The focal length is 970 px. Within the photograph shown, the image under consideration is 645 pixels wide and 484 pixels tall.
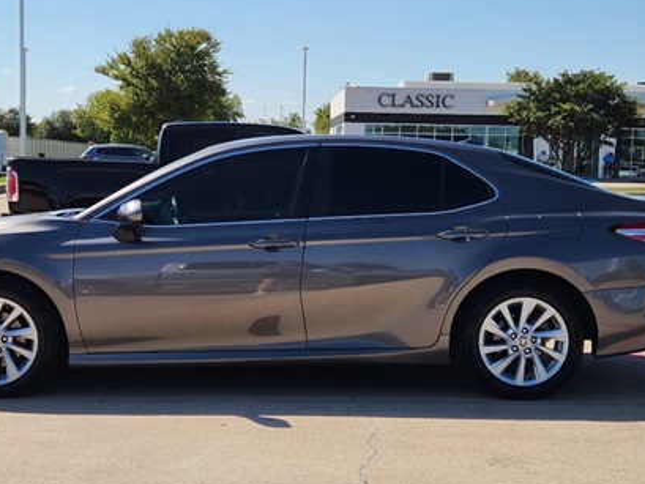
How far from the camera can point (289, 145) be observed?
6.22 m

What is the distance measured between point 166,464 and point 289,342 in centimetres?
143

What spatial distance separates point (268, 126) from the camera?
12665 millimetres

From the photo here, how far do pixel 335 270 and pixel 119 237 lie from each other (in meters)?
1.34

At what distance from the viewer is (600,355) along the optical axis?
6.15 m

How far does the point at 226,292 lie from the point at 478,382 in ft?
5.47

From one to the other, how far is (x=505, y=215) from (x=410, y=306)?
2.74 ft

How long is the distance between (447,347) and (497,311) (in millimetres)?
382

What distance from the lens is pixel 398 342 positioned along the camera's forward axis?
597 cm

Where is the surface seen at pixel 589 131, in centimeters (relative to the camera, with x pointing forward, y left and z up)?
(4949, -1344, 557)

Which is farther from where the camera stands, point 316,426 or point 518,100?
point 518,100

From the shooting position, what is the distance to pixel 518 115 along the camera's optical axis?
170ft

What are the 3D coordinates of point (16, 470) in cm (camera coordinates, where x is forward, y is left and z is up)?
(458, 147, -110)

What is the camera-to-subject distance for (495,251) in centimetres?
597

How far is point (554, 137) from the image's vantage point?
50.8m

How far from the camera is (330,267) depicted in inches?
232

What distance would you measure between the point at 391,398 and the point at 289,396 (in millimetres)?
650

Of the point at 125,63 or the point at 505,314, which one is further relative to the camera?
the point at 125,63

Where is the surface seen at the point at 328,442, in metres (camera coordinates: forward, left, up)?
(5.14, -0.03, -1.07)

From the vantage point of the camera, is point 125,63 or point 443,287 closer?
point 443,287

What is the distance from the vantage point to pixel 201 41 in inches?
2306
